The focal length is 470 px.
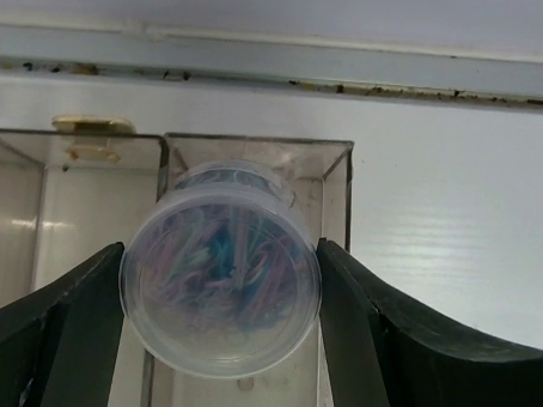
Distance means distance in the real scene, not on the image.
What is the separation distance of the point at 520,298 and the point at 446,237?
4.9 centimetres

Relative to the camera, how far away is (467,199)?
0.27m

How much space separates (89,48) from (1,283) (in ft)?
0.47

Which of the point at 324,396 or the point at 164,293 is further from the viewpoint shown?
the point at 324,396

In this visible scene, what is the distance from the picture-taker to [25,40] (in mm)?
273

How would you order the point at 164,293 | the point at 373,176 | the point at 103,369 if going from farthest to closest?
1. the point at 373,176
2. the point at 164,293
3. the point at 103,369

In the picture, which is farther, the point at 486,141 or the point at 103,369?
the point at 486,141

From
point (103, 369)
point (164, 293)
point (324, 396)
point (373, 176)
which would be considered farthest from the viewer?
point (373, 176)

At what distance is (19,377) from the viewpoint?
73mm

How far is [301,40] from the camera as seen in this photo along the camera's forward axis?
28.2 cm

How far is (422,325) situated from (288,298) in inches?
2.52

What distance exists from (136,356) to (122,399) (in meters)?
0.02

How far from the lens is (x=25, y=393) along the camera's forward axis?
0.247 feet

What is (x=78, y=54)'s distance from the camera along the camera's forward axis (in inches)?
10.79

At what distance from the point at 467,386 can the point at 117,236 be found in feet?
0.73

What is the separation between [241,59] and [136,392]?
0.19 meters

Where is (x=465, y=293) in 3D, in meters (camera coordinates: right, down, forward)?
(0.102, 0.048, 0.257)

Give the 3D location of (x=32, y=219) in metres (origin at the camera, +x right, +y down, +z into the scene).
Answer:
(-0.130, 0.009, 0.249)

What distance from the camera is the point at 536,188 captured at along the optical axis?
26.8cm

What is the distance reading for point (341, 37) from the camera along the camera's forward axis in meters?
0.28

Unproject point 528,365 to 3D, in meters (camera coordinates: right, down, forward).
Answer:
(0.023, 0.015, 0.044)

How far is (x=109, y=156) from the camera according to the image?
22.1cm

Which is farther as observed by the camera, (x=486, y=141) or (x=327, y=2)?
(x=486, y=141)
